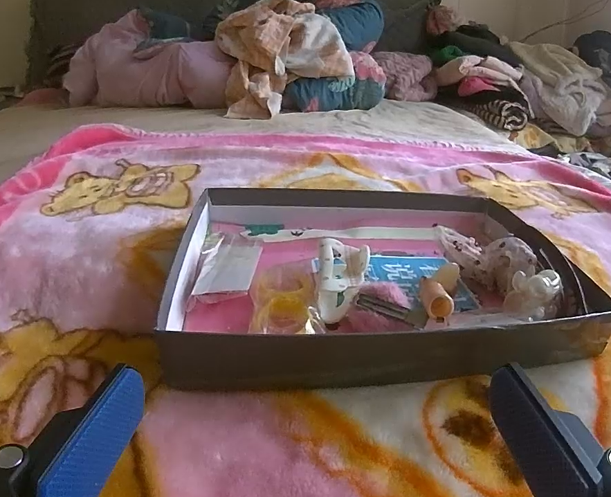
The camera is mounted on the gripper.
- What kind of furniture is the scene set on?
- The things are on a bed.
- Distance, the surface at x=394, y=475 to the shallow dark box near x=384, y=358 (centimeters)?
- 6.5 cm
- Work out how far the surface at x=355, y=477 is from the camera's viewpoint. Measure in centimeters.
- 17.6 cm
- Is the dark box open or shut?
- Open
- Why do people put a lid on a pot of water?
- A lid traps heat so the water boils faster.
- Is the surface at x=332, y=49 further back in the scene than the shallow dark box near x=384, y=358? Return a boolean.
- True
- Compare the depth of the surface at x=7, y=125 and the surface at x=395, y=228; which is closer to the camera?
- The surface at x=395, y=228
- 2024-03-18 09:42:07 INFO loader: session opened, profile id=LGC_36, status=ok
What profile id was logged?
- LGC_36
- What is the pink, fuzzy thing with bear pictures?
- A blanket
